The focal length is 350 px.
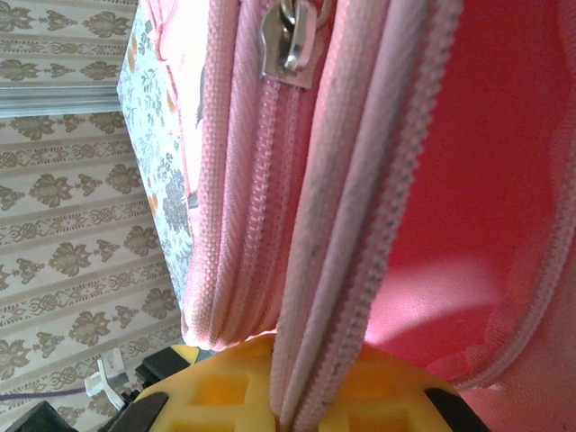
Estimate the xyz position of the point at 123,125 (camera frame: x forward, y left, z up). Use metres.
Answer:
(0.788, 0.377, 0.204)

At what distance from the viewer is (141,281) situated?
747 mm

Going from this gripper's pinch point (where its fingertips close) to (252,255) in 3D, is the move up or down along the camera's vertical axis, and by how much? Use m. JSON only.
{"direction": "up", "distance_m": 0.028}

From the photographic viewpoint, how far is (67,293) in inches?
26.42

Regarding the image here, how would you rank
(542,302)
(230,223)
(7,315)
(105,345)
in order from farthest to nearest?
1. (105,345)
2. (7,315)
3. (542,302)
4. (230,223)

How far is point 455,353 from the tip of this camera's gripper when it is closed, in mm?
60

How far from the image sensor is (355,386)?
0.066 metres

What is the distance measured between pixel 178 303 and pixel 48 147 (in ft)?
1.371

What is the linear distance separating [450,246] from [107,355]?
0.500 m

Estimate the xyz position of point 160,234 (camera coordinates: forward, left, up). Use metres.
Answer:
(0.690, 0.256, -0.037)

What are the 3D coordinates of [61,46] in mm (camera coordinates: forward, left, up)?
(589, 389, 287)

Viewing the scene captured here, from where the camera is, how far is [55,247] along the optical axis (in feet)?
2.216

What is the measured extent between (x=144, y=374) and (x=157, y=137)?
1.157 ft

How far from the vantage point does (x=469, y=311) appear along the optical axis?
0.375 feet

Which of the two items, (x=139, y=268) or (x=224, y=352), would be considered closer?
(x=224, y=352)

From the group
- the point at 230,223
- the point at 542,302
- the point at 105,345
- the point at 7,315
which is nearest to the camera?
the point at 230,223

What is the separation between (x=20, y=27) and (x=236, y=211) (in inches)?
26.22

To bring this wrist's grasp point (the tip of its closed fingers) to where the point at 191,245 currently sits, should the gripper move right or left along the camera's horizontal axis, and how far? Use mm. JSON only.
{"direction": "left", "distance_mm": 158}

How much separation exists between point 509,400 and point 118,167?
809 millimetres

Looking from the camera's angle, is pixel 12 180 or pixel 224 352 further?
pixel 12 180

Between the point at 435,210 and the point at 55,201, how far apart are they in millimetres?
772

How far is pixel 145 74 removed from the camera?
54.4 centimetres

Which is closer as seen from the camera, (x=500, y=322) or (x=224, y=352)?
(x=224, y=352)

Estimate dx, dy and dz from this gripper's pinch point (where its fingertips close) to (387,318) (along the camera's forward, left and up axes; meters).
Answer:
(0.041, -0.036, -0.004)

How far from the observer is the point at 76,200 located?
709mm

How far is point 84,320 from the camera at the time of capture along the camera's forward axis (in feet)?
2.224

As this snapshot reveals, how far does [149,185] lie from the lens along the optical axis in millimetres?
670
